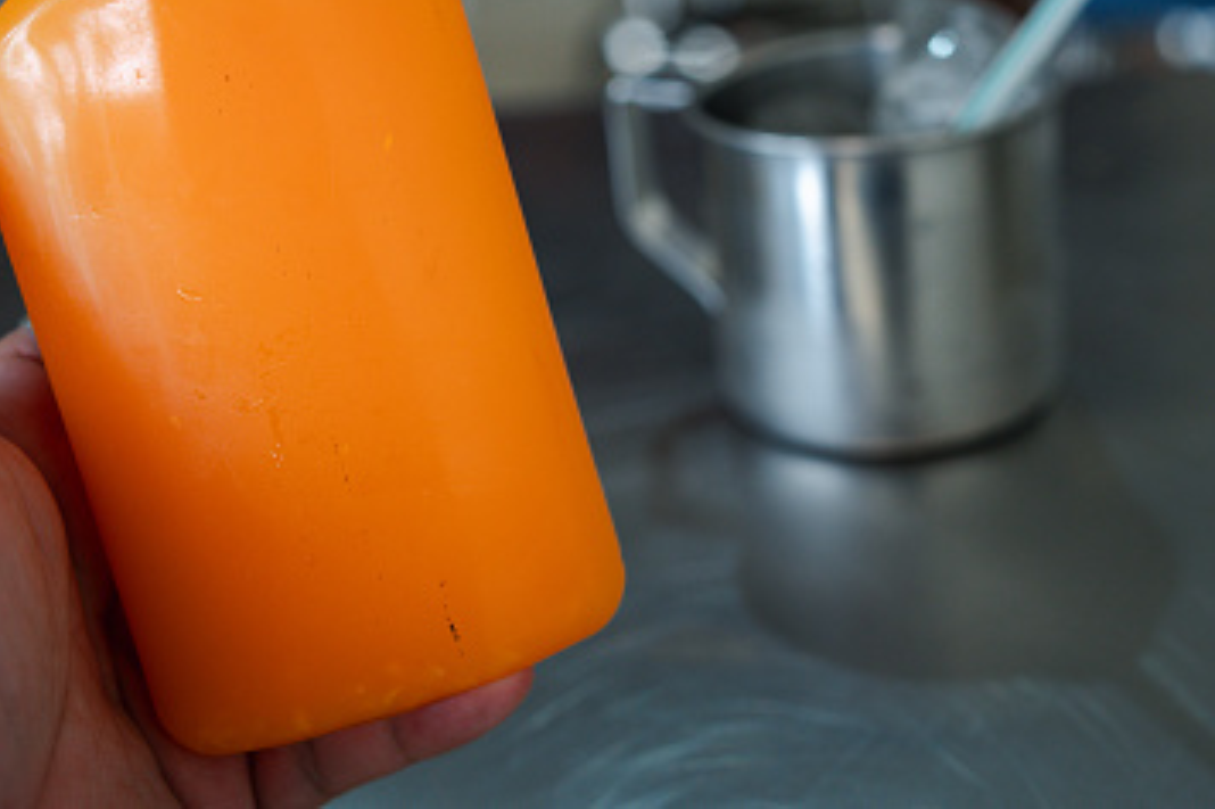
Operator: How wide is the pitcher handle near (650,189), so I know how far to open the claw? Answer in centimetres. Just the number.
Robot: 1.2
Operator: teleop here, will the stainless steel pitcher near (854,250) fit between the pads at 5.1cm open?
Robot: no
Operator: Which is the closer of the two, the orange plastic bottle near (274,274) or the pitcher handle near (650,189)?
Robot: orange plastic bottle
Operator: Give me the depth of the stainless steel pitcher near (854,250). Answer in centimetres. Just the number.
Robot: 52.0
